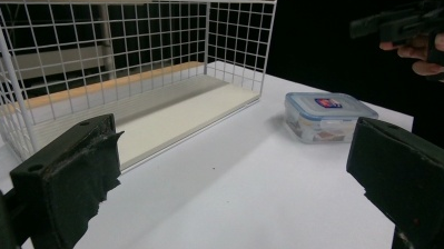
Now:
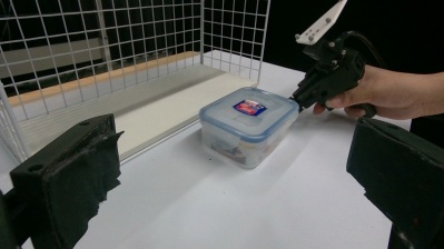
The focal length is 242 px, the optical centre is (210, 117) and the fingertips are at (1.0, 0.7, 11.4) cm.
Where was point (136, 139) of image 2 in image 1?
[141, 146]
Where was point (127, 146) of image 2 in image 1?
[132, 153]
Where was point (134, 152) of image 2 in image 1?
[139, 160]
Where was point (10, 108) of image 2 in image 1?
[25, 111]
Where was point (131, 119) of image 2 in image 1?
[137, 127]
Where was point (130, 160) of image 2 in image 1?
[136, 167]
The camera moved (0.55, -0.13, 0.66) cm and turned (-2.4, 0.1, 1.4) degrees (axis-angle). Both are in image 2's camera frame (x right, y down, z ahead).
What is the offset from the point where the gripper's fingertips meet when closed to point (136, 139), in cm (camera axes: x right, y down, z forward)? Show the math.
In image 1: (141, 146)
Lens distortion: small
Without the rotation = (141, 146) rotated by (2.4, -0.1, -1.4) degrees = (141, 137)
Parallax in x = 141 - 136 = 5 px, too small to triangulate
Depth by eye ≈ 30.8 cm
Right of the camera = (x - centre x) * depth / focal length = (136 - 210) * 30.8 / 242 = -9.4 cm
Down from the camera = (y - centre y) * depth / focal length = (139 - 117) * 30.8 / 242 = 2.8 cm
Offset = (right, down, depth) - fingertips = (-9.4, 2.8, 30.8) - (1.0, 0.7, 11.4) = (-10.4, 2.1, 19.4) cm
Would closing now pinch that exact spot? no
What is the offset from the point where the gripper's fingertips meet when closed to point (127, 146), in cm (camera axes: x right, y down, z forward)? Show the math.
In image 1: (132, 153)
Lens distortion: small
Without the rotation = (132, 153) rotated by (2.4, -0.1, -1.4) degrees = (133, 145)
Parallax in x = 133 - 127 = 6 px, too small to triangulate
Depth by eye ≈ 29.5 cm
Right of the camera = (x - centre x) * depth / focal length = (127 - 210) * 29.5 / 242 = -10.1 cm
Down from the camera = (y - centre y) * depth / focal length = (146 - 117) * 29.5 / 242 = 3.5 cm
Offset = (right, down, depth) - fingertips = (-10.1, 3.5, 29.5) - (1.0, 0.7, 11.4) = (-11.1, 2.8, 18.1) cm
Would closing now pinch that exact spot? no
